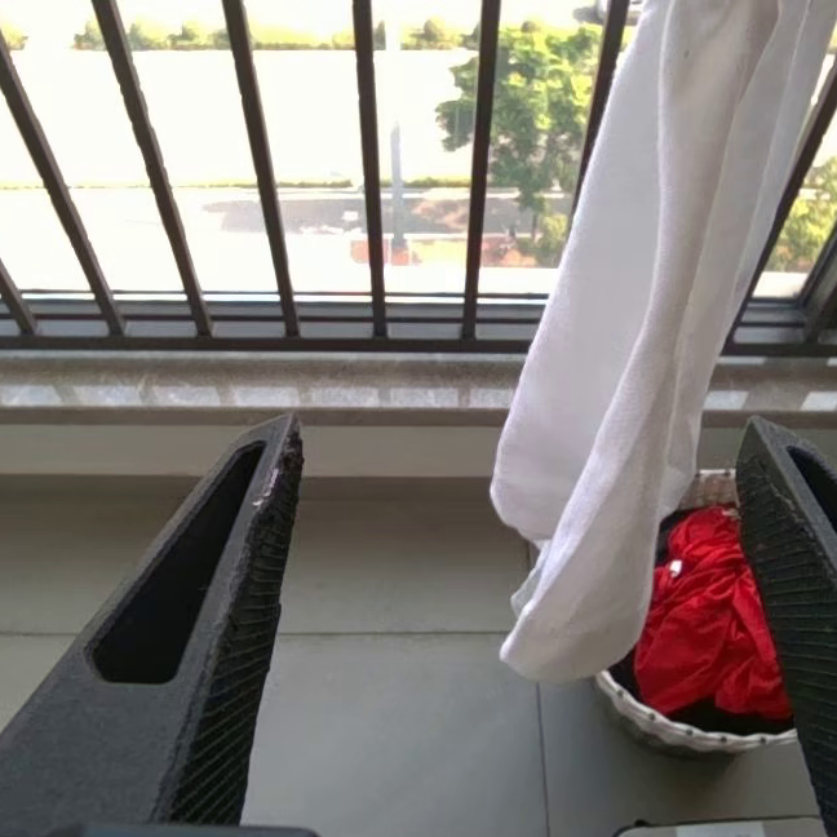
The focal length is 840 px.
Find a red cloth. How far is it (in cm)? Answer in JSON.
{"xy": [707, 656], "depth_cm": 99.5}
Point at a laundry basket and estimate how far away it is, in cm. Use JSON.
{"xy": [672, 738], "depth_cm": 101.7}
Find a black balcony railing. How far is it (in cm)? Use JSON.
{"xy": [833, 320], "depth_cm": 132.7}
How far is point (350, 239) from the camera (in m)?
1.215
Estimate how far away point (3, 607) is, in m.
1.406
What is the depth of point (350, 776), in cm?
126.6
